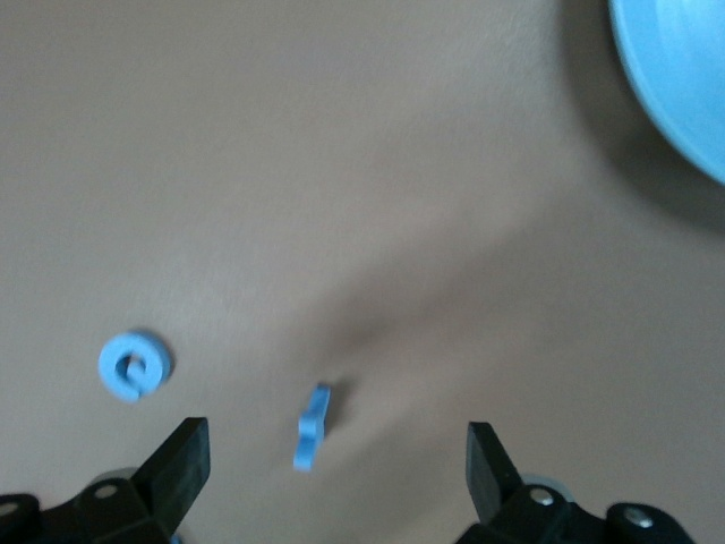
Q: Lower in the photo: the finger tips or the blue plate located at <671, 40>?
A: the finger tips
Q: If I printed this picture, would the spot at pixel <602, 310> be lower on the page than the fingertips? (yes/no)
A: no
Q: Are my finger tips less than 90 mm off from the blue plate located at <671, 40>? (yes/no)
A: no
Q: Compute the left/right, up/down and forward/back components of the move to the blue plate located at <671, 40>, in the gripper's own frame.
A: 135 mm to the right, then 157 mm up, then 28 mm forward
